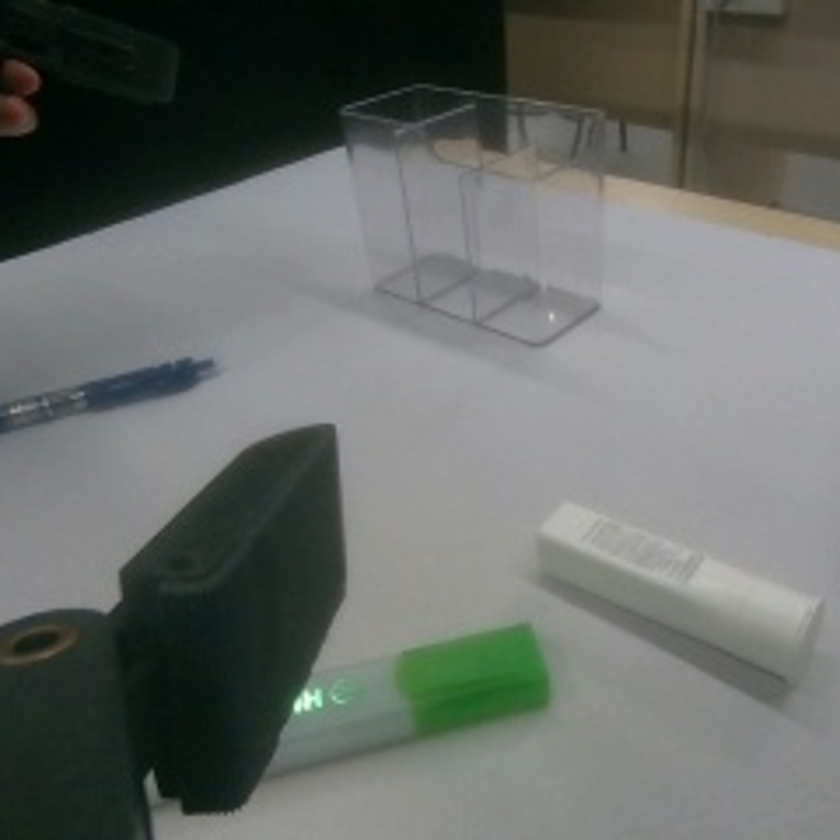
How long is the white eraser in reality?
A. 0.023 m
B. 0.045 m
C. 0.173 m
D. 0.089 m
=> D
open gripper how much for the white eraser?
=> 0.023 m
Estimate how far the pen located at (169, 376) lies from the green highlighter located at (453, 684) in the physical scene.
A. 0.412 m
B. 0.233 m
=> B
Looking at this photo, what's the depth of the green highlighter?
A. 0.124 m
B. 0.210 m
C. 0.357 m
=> B
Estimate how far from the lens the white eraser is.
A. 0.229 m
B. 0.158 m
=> A
